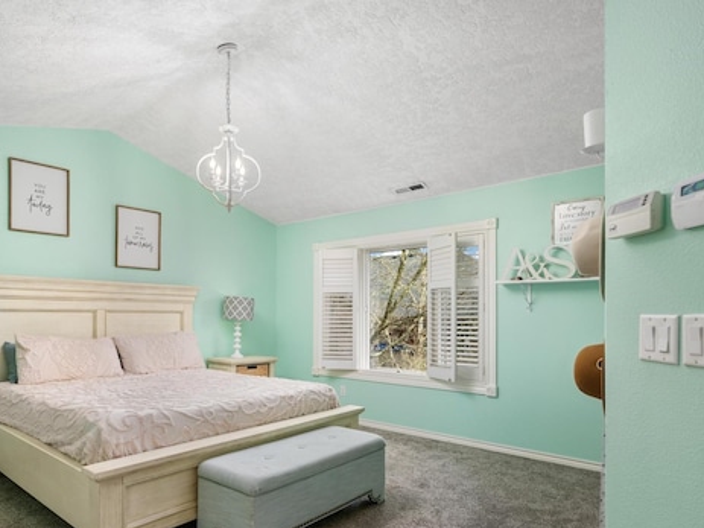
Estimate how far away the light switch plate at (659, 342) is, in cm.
116.9
